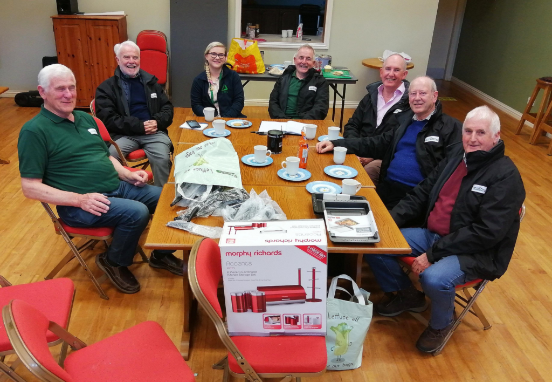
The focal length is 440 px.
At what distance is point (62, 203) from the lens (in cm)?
236

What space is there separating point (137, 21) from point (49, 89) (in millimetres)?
3997

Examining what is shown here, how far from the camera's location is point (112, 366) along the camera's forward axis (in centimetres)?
157

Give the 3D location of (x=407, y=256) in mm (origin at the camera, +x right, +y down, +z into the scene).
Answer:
(709, 354, 2393)

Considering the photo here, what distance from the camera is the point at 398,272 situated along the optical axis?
2445mm

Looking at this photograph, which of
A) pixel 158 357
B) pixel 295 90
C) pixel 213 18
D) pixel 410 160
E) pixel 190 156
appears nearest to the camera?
pixel 158 357

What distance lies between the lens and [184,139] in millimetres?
2996

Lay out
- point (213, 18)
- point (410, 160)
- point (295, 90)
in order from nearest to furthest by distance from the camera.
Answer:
1. point (410, 160)
2. point (295, 90)
3. point (213, 18)

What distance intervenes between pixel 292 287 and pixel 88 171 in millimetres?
1560

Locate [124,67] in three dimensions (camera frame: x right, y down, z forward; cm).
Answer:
(-117, -96, 344)

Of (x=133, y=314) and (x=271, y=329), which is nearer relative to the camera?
(x=271, y=329)

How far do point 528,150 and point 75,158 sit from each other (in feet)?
16.4

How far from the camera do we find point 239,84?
4043mm

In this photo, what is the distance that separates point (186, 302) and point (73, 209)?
82 cm

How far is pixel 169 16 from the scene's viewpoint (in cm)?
588

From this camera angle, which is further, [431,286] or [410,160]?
[410,160]

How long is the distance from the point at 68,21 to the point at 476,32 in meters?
6.68

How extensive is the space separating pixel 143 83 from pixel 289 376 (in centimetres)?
271

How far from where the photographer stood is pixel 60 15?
5398mm

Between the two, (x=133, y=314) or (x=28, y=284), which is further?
(x=133, y=314)

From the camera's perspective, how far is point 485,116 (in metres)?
2.18

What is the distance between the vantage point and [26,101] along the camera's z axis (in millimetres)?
5930

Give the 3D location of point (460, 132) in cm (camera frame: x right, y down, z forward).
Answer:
(116, -37, 279)
